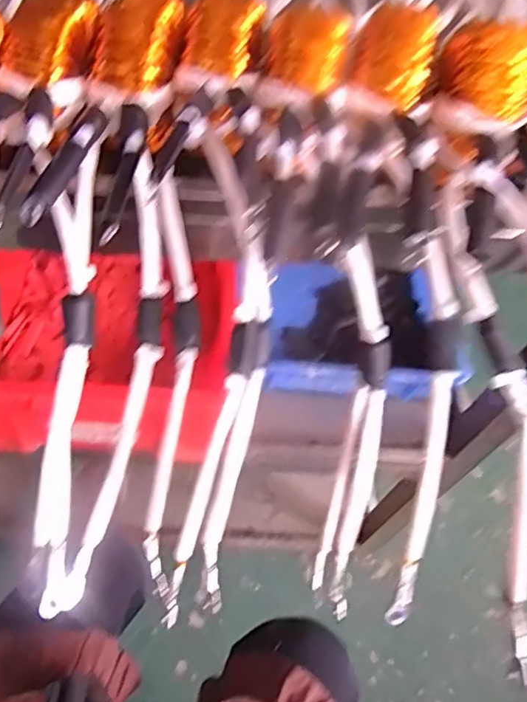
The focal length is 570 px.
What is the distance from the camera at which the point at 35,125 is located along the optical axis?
29.3 centimetres

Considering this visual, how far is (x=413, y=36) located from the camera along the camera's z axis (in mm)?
346

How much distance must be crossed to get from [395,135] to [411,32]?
61mm

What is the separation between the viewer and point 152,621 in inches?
42.06

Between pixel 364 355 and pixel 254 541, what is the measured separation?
0.795 metres

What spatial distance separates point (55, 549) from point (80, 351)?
11.1 centimetres

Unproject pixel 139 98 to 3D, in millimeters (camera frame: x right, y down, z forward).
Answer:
(-75, -152, 333)

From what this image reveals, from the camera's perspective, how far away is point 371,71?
0.347m

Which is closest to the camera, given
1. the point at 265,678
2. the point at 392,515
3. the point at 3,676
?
the point at 3,676

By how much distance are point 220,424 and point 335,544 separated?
0.106 metres

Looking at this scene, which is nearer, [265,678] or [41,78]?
[41,78]

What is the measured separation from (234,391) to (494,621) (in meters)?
1.098

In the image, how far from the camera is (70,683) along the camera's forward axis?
17.18 inches

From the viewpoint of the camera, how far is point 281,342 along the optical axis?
829mm

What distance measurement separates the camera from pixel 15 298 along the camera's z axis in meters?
0.693

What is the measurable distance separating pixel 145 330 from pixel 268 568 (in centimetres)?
94.0

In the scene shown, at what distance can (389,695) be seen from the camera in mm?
1086

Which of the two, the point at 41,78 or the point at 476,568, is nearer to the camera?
the point at 41,78

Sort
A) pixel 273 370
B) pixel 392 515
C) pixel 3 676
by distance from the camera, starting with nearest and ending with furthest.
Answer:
1. pixel 3 676
2. pixel 273 370
3. pixel 392 515

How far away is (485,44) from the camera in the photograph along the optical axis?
1.128ft

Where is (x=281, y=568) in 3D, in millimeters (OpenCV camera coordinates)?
(28, 428, 1160)

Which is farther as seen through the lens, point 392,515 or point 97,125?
point 392,515

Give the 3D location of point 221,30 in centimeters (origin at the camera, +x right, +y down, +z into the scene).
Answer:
(-2.7, -19.9, 35.0)
